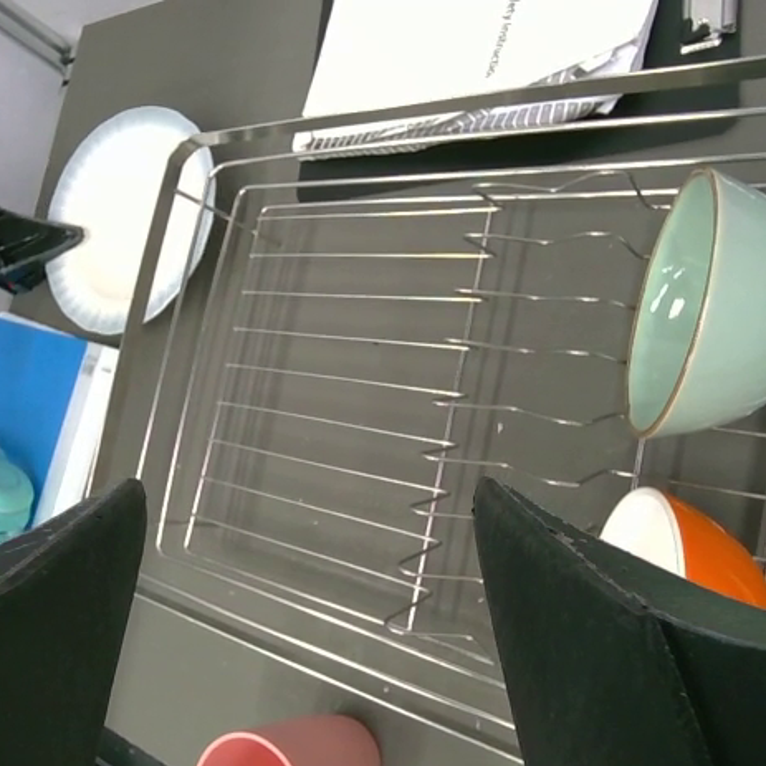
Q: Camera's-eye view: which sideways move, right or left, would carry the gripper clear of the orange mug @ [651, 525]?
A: Left.
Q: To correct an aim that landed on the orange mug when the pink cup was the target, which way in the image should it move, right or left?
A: Left.
